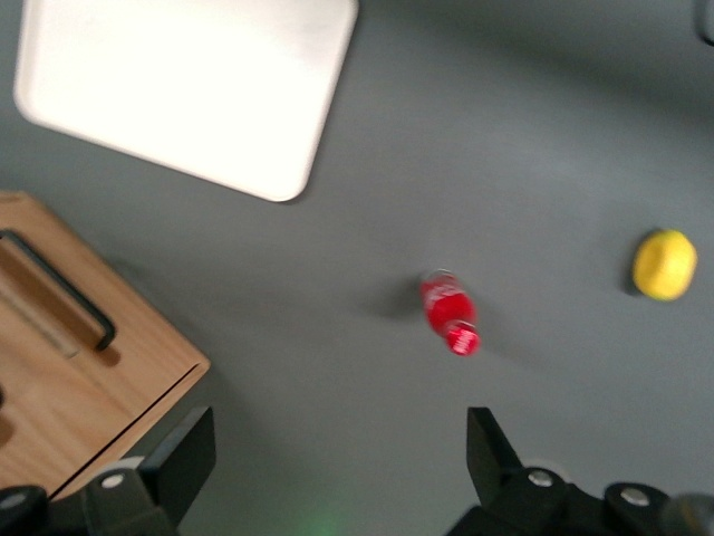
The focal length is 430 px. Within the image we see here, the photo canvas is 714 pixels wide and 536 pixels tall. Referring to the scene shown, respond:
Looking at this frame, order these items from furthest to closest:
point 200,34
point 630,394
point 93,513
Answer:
1. point 630,394
2. point 200,34
3. point 93,513

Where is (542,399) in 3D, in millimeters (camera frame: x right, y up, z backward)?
(252, -183, -598)

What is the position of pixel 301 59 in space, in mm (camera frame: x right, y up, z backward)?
(-74, 254, -521)

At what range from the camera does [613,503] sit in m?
0.093

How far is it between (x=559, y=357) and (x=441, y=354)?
0.527 feet

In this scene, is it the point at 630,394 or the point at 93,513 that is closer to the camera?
the point at 93,513

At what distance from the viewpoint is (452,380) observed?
1.966ft

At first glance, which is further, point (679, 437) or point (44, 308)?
point (679, 437)

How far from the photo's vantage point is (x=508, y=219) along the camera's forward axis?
54.9 centimetres

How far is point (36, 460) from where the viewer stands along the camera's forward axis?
0.346m

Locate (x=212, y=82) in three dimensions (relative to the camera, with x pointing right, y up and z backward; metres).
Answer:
(-0.186, 0.232, -0.532)

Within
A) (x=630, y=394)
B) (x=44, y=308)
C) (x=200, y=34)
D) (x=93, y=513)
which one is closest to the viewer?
(x=93, y=513)

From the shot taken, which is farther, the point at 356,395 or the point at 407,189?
the point at 356,395

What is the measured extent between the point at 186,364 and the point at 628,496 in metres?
0.563

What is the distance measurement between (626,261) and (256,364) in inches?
20.36

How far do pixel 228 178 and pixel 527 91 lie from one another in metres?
0.387

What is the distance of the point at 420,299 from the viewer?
1.893ft

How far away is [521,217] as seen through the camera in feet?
1.796

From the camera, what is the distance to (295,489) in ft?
2.136

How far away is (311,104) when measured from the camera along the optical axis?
531mm

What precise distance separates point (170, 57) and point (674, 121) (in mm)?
621

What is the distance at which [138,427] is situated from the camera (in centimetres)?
44.1

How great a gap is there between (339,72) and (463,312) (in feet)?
1.063
